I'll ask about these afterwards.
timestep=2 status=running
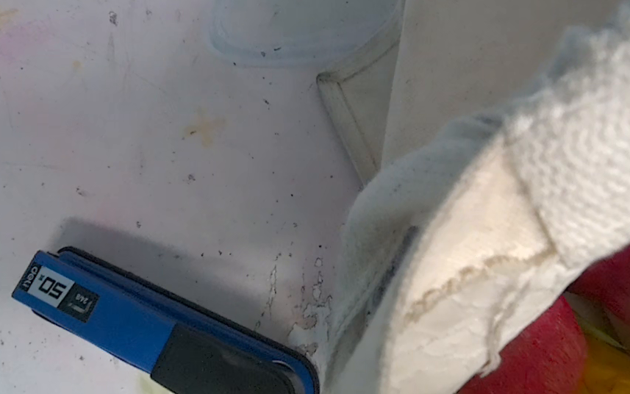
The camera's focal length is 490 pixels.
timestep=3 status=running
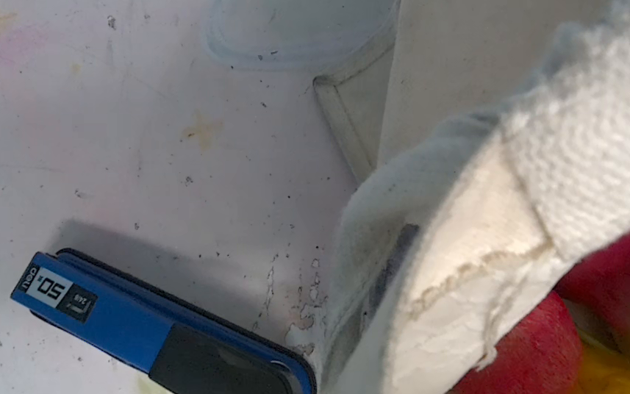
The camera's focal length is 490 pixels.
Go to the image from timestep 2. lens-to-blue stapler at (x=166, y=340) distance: 9.3 inches.
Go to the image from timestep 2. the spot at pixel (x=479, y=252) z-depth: 3.1 inches.
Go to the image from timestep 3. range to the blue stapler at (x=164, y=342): 8.9 inches.
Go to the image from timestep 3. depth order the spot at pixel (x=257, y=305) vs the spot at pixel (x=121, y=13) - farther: The spot at pixel (x=121, y=13).
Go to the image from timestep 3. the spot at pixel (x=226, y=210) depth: 11.5 inches.
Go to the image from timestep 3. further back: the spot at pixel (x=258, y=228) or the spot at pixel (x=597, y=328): The spot at pixel (x=258, y=228).
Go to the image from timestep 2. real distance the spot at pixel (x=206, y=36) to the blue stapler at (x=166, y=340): 6.6 inches.
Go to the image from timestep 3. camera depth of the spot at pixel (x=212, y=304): 10.9 inches.
